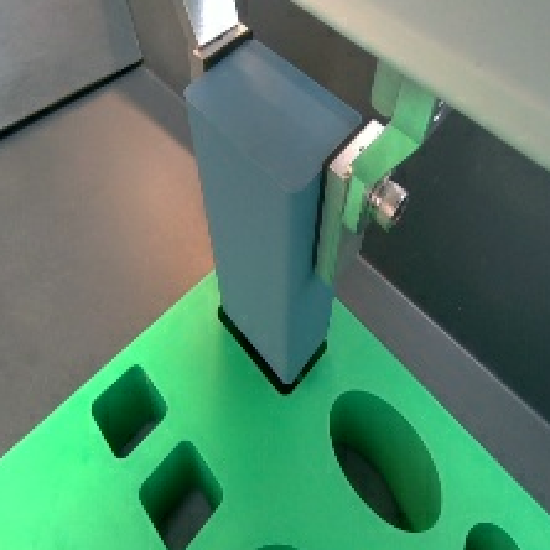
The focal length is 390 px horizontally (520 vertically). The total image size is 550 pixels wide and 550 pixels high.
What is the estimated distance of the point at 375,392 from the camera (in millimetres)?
192

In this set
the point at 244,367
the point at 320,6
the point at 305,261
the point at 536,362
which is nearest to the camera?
the point at 320,6

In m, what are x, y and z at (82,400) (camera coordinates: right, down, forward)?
(-0.089, 0.044, 0.175)

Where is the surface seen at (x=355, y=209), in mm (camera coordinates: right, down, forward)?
(23, -14, 111)

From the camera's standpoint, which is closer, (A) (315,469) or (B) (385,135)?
(B) (385,135)

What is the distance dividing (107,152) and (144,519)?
25.7 centimetres

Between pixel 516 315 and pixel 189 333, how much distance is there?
0.657 ft

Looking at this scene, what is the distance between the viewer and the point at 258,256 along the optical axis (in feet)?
0.456

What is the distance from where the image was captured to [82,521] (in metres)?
0.151

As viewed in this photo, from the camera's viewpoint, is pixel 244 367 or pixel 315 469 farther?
pixel 244 367

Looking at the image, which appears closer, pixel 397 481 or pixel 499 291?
pixel 397 481

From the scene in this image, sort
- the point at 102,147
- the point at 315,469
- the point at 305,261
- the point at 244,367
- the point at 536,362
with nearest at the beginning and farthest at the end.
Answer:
the point at 305,261 → the point at 315,469 → the point at 244,367 → the point at 536,362 → the point at 102,147

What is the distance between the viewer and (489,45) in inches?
2.50

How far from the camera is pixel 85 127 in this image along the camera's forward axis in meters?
0.349

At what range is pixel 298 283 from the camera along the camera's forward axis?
5.47 inches

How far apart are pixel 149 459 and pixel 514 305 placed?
0.731ft

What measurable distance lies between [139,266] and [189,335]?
4.00 inches

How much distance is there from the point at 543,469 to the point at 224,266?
0.699 feet

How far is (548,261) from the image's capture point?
0.746ft

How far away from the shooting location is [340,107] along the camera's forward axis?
0.118m

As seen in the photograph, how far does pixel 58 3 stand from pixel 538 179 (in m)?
0.411

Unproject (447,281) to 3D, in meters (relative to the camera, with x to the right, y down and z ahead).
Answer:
(0.117, 0.003, 0.266)

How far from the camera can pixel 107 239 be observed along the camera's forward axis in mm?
288
